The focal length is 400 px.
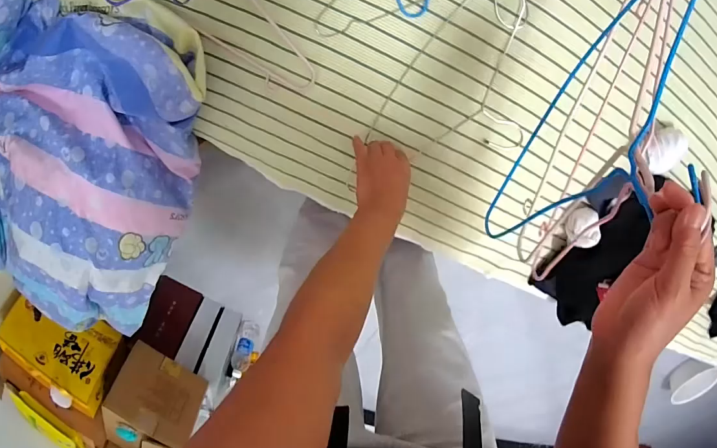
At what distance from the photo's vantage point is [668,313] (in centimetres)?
18.9

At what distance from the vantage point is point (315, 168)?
0.636 metres

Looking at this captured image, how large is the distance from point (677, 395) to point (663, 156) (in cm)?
167.5

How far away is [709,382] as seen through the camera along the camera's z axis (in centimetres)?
147.1

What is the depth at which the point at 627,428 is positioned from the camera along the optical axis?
9.31 inches

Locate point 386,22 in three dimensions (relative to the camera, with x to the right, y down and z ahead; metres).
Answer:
(0.029, -0.276, 0.497)

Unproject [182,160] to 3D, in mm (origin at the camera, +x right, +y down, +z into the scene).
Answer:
(-314, -102, 645)

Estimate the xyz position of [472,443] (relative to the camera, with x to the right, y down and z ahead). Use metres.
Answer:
(0.111, 0.242, 0.372)

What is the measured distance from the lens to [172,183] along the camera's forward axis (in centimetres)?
71.2

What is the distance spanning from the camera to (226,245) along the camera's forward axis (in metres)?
1.207

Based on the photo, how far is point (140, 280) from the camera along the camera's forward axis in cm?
76.9

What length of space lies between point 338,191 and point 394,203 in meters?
0.161

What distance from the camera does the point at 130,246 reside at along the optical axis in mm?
670

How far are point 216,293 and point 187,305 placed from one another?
121 mm

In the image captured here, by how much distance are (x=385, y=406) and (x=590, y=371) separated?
372 mm

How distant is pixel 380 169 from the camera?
0.537 metres

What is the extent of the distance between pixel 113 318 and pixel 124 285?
0.101m

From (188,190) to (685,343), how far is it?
1320 mm
